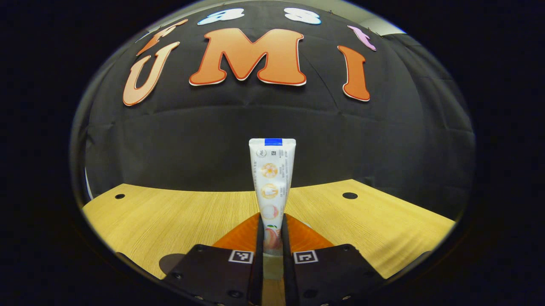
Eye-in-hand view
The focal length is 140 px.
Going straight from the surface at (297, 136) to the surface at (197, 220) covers 0.435 meters.
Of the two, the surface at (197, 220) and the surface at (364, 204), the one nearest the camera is the surface at (197, 220).
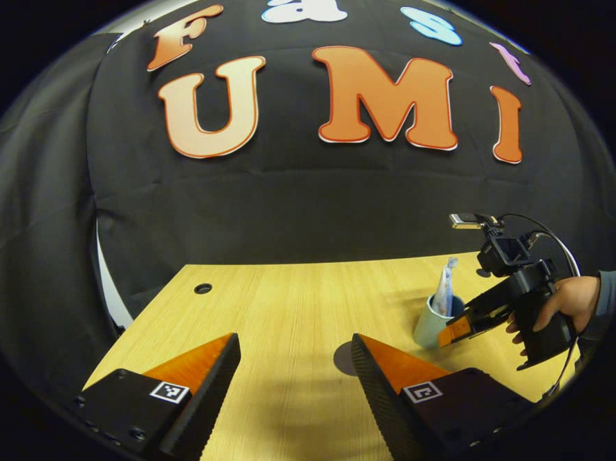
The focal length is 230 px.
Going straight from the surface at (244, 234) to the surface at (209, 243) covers 0.128 meters.
